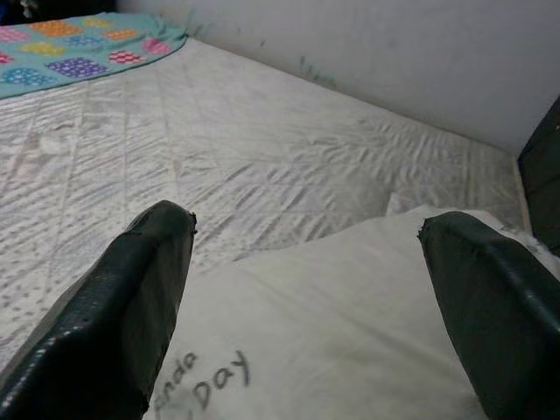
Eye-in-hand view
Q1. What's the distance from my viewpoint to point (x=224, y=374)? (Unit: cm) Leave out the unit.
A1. 30.7

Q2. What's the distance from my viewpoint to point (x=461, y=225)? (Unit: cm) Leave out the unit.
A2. 8.8

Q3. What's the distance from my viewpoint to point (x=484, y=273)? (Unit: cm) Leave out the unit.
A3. 7.4

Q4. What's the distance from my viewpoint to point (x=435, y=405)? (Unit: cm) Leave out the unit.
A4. 29.8

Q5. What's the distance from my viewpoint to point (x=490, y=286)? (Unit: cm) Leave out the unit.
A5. 7.2

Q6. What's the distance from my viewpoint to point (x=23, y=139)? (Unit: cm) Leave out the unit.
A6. 71.6

